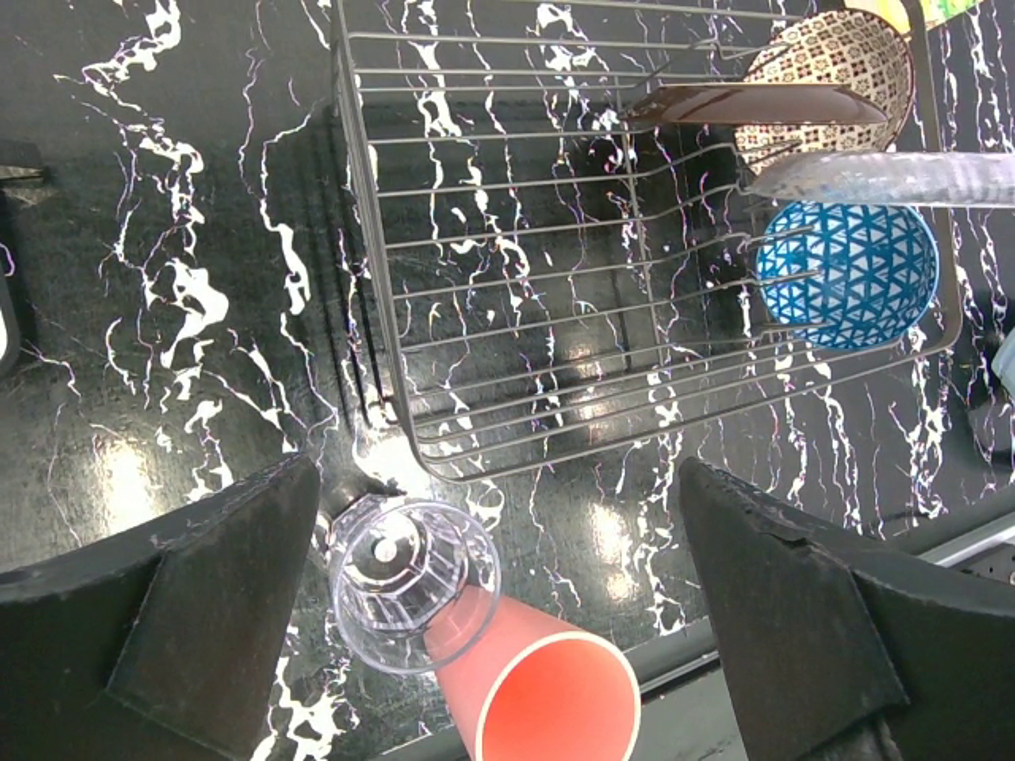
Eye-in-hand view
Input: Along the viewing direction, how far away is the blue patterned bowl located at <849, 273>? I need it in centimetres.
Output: 46.6 cm.
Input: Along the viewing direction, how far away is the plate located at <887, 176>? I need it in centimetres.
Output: 25.2 cm.
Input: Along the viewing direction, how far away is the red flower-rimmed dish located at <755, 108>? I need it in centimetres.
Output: 33.3 cm.
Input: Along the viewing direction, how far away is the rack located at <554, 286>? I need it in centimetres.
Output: 43.0 cm.
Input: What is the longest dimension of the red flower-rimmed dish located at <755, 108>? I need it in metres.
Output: 0.134 m.
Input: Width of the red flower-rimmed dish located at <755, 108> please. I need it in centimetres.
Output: 2.0 cm.
